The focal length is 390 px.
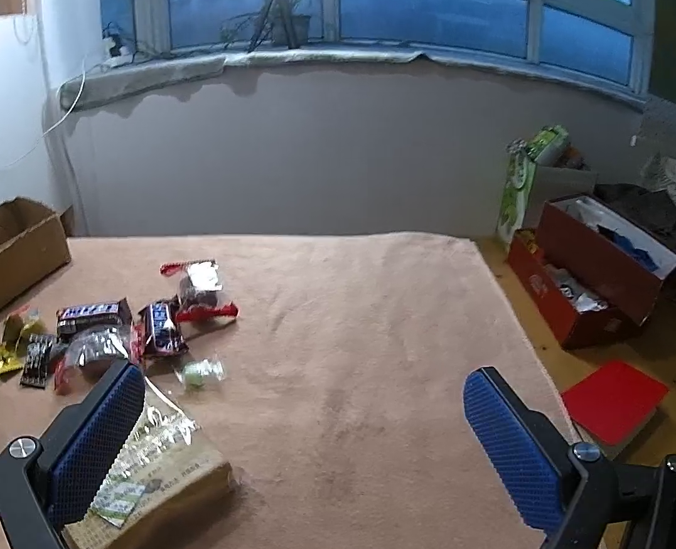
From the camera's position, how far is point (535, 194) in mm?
771

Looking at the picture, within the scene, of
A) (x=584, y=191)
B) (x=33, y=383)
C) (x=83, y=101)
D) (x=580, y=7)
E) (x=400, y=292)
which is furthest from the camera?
(x=580, y=7)

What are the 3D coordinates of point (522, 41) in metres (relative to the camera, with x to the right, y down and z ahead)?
(0.826, -0.985, 1.315)

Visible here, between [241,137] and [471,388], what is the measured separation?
78.2 cm

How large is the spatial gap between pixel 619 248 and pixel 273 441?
0.666 m

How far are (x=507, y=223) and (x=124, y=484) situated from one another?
92.6cm

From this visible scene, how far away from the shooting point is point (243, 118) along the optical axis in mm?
754

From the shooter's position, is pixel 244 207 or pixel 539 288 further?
pixel 244 207

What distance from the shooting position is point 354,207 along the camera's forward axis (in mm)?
881

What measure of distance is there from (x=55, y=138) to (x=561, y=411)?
3.460 feet

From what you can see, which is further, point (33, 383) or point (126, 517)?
point (33, 383)

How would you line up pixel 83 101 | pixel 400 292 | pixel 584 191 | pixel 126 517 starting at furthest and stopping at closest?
pixel 584 191, pixel 83 101, pixel 400 292, pixel 126 517

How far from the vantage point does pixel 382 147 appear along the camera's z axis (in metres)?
0.806

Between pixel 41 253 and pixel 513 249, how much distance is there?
90.8 centimetres

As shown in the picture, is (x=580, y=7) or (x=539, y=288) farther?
(x=580, y=7)

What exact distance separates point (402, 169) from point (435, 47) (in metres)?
0.861

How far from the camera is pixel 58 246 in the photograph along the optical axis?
37.0 centimetres

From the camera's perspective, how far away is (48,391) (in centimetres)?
24.1

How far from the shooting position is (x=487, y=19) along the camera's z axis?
4.170ft

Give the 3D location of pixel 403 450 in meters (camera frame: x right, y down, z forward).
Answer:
(0.045, 0.114, 0.232)

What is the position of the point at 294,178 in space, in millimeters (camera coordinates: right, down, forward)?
(-94, -211, 833)

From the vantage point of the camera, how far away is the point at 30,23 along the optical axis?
520mm

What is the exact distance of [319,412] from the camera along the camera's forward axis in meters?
0.257
